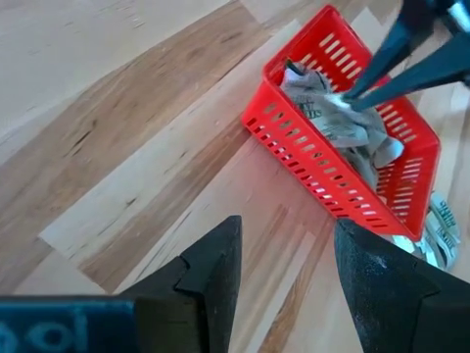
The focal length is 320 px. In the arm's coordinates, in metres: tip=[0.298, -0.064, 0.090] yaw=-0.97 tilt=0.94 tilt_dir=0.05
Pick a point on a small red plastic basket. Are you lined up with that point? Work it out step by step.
Small red plastic basket: pixel (386, 210)
Spot straight below the gripper: (187, 267)
Error right in the image ≈ 0.106 m
Error up in the image ≈ 0.036 m
Image right, in the arm's axes = (cos(yaw), sin(yaw)) = (cos(-0.97), sin(-0.97)) = (0.565, -0.825)
Image up, in the arm's axes = (-sin(yaw), cos(yaw)) = (0.825, 0.565)
Move = error right × image right + error up × image up = 0.106 × (0.565, -0.825) + 0.036 × (0.825, 0.565) = (0.090, -0.067) m
Target = tip + move = (0.298, -0.064) + (0.090, -0.067) = (0.388, -0.131) m
Distance to move = √(0.090² + (-0.067)²) = 0.112 m
Lined up (within 0.02 m)? 0.112 ≥ 0.02, so no
